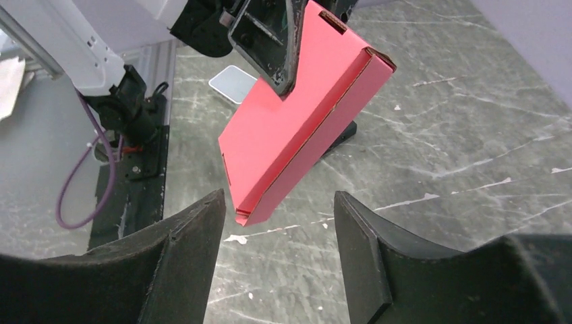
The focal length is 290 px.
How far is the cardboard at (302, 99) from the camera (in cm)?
18.1
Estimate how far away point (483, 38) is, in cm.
60.3
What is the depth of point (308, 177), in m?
0.48
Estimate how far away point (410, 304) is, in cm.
6.0
